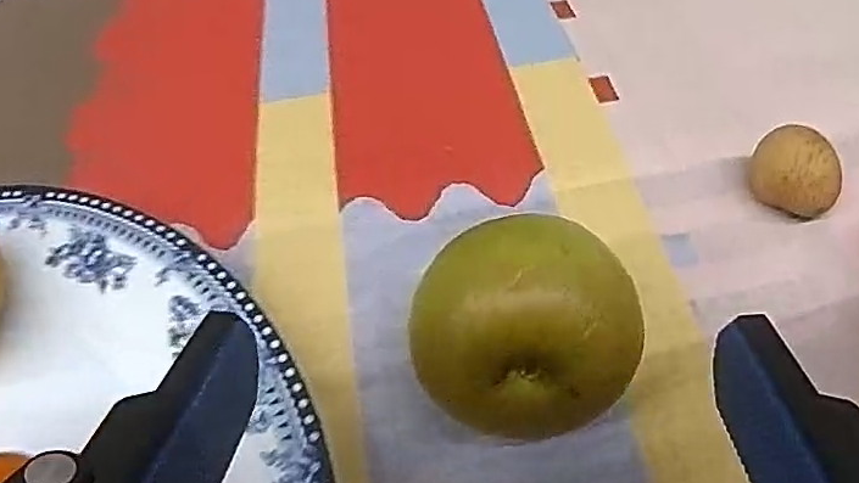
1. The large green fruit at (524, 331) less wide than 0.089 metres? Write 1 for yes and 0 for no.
1
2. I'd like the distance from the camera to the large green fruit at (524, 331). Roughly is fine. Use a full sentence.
The large green fruit at (524, 331) lies at roughly 14 centimetres from the camera.
